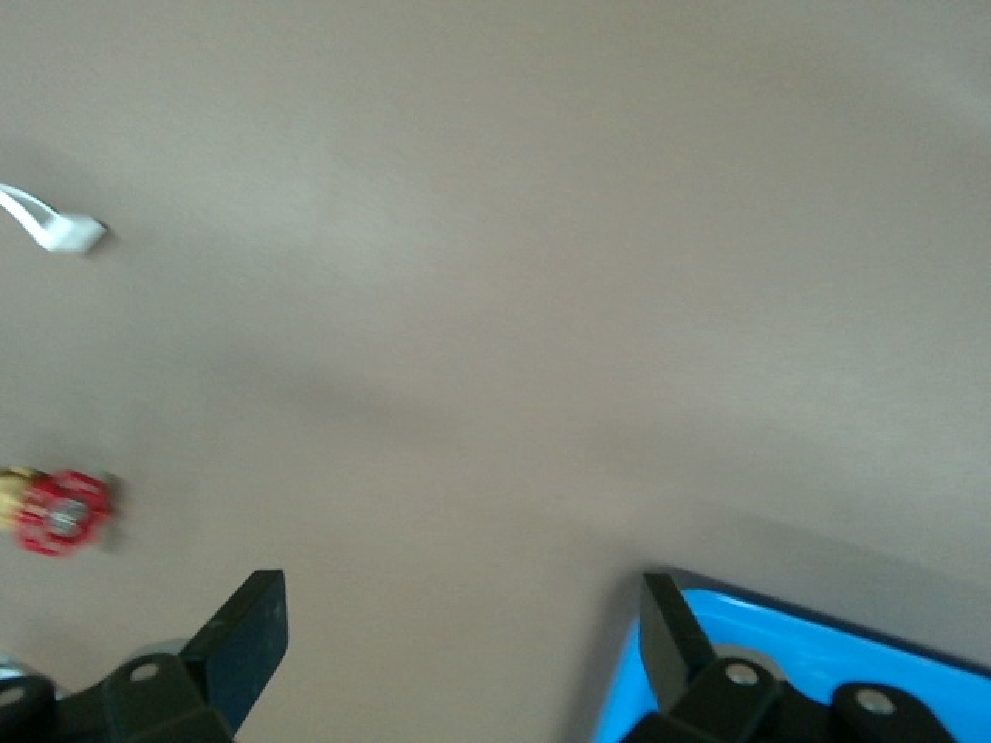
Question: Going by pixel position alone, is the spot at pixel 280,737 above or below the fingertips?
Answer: below

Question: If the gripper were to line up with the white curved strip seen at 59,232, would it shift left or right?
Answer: left

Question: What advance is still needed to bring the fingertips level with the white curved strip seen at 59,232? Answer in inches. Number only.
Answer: 8.0

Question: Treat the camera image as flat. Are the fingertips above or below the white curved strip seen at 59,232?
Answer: below

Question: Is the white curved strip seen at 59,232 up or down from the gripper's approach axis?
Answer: up

